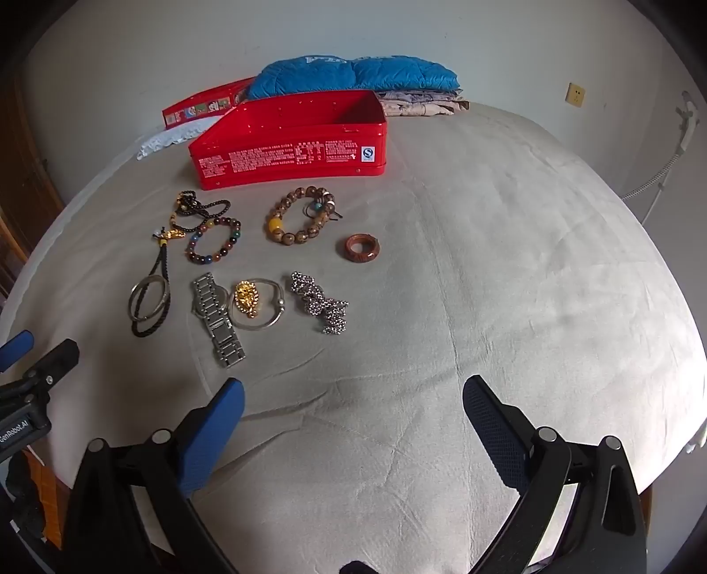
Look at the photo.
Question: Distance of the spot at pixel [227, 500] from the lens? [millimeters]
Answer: 114 millimeters

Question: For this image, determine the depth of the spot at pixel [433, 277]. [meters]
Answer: 0.208 meters

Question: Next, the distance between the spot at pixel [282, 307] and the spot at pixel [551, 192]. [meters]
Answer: 0.412 meters

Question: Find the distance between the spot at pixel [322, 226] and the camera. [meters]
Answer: 0.240 meters

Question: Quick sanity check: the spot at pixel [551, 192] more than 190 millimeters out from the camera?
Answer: yep

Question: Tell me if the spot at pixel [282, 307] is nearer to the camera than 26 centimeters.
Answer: yep

